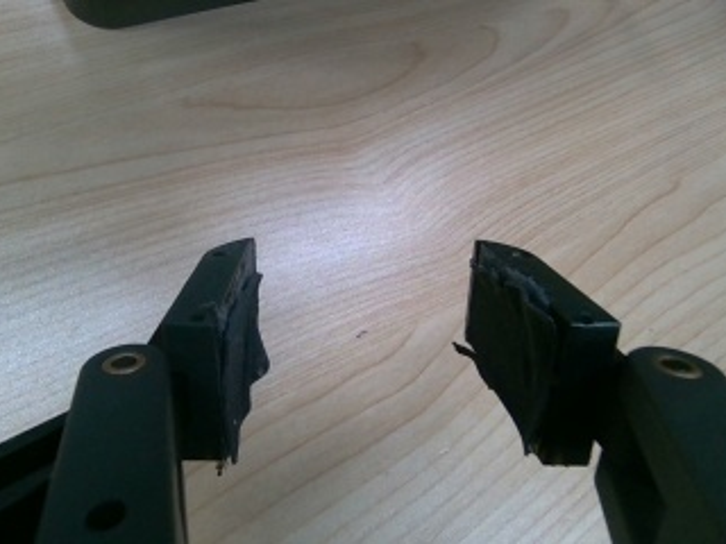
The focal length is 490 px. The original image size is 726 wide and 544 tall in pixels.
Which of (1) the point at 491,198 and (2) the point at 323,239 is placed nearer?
(2) the point at 323,239

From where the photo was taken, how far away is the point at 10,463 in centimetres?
6.1

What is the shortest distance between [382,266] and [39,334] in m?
0.10

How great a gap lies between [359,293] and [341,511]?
6.1 centimetres

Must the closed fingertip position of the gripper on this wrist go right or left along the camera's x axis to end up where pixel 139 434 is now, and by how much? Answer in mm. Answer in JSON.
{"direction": "left", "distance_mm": 26}

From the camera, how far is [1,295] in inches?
4.40

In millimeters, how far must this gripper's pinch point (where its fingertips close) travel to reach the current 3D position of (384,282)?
43

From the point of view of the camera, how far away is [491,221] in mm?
181

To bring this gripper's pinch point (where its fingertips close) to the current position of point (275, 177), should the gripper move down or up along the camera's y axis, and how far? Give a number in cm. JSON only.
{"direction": "up", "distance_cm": 3.6}

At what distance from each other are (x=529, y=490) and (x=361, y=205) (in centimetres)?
10.2

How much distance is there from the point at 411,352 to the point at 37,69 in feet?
0.45

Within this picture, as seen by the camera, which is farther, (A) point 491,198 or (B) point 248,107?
(A) point 491,198

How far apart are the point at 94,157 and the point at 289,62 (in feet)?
0.24

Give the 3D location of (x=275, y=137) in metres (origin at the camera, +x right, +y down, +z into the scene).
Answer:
(-0.028, -0.044, 0.157)

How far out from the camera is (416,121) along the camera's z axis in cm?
18.2

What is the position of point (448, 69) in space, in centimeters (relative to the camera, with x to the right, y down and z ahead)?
(3.3, -8.0, 19.8)

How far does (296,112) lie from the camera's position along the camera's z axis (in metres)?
0.16

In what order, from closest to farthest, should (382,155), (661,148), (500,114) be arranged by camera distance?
(382,155) < (500,114) < (661,148)

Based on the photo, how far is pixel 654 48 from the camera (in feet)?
0.85

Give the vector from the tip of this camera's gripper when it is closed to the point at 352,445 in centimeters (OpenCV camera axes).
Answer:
(-0.2, 4.1, 2.2)

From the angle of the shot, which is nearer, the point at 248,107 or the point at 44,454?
the point at 44,454

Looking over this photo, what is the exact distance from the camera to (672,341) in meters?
0.20

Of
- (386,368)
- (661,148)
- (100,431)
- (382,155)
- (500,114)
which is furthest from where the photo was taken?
(661,148)

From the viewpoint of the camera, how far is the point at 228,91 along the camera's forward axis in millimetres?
155

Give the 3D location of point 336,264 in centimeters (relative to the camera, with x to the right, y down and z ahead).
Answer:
(-0.8, -0.2, 15.1)

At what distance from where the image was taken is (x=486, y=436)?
0.15 m
